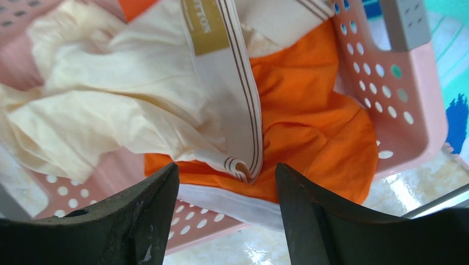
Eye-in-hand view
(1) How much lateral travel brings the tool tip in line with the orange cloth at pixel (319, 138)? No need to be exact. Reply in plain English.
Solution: The TCP must translate sideways to align with the orange cloth at pixel (319, 138), by 6 centimetres right.
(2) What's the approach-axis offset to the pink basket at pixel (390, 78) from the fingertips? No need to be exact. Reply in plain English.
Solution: Along the tool axis, the pink basket at pixel (390, 78) sits beyond the tool tip by 3 centimetres.
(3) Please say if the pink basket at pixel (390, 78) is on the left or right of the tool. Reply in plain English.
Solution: To reach the pink basket at pixel (390, 78), the hand has to go right.
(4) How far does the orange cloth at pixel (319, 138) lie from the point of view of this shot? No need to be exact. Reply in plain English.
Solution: The z-distance from the camera to the orange cloth at pixel (319, 138) is 15 centimetres.
